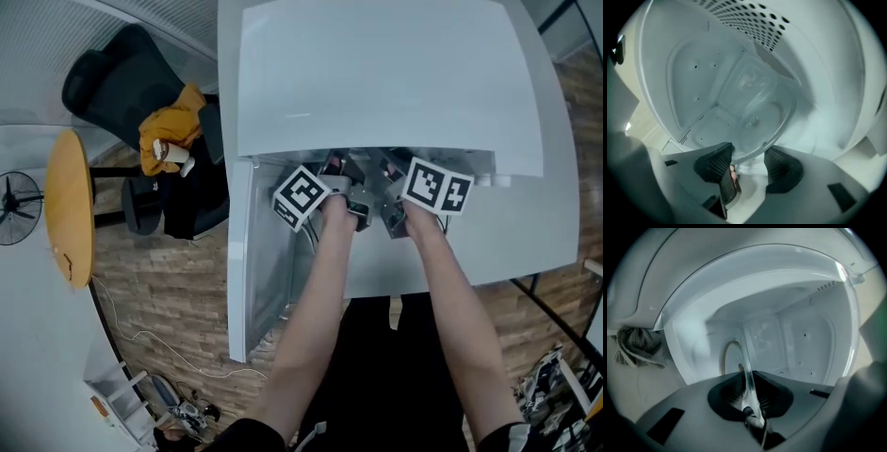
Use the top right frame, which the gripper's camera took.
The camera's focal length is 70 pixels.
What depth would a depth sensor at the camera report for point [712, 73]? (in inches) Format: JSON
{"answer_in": 6.3}
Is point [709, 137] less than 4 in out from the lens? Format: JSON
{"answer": false}
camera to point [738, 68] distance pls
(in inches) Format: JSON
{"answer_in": 8.6}
